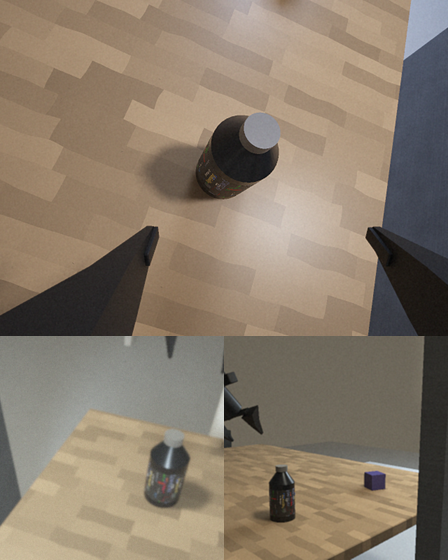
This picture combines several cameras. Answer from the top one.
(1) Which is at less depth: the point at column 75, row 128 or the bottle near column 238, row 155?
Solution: the bottle near column 238, row 155
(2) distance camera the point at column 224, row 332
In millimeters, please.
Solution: 303 mm
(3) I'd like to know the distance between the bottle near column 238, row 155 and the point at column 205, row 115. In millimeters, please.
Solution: 144 mm
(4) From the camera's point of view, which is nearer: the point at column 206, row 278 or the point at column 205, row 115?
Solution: the point at column 206, row 278
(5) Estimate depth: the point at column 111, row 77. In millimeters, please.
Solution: 347 mm
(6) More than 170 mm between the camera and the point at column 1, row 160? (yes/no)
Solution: yes
